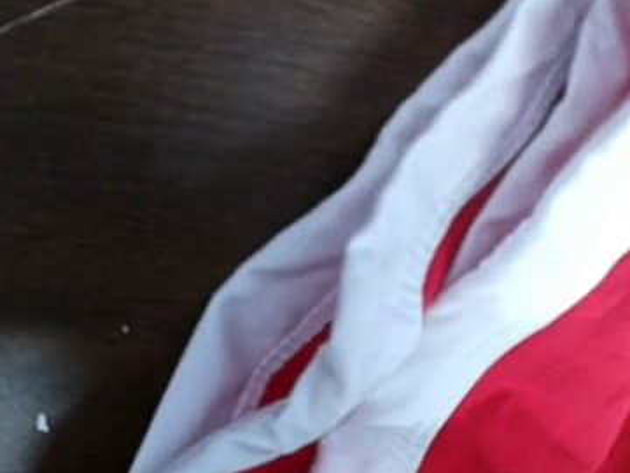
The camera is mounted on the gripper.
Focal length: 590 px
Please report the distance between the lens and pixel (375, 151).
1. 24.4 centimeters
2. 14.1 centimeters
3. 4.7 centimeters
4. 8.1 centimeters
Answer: 4. 8.1 centimeters
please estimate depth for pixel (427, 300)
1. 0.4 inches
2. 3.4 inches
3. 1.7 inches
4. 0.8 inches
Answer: 2. 3.4 inches
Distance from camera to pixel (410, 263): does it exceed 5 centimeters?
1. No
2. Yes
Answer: 2. Yes
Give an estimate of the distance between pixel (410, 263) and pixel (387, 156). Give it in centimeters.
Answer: 1.5 centimeters
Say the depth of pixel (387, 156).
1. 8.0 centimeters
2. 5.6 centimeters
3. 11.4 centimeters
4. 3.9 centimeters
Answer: 1. 8.0 centimeters
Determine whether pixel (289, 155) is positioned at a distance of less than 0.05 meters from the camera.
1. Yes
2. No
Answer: 2. No
